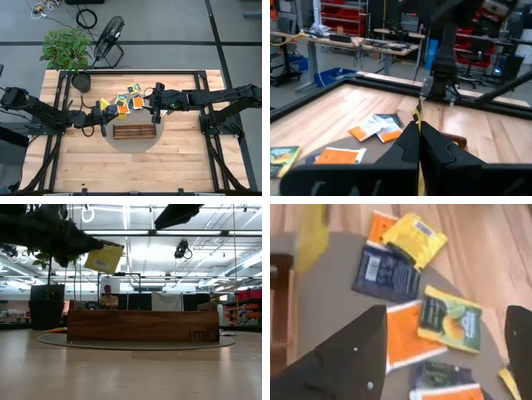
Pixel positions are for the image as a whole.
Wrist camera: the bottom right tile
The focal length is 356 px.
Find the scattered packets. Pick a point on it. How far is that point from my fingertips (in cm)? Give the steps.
Where the fingertips would meet: at (451, 320), depth ≈ 10.9 cm
Scattered packets: at (431, 329), depth ≈ 38.9 cm
Ahead = object depth - fingertip depth = 38.9 - 10.9 = 28.0 cm
Right of the fingertips ≈ 0.6 cm
Down from the fingertips ≈ 5.8 cm
Total distance = √(ahead² + right² + down²) = √(28.0² + 0.6² + 5.8²) = 28.6 cm
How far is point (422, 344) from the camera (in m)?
0.380
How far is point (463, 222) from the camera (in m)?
0.517
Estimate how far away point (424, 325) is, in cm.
39.0
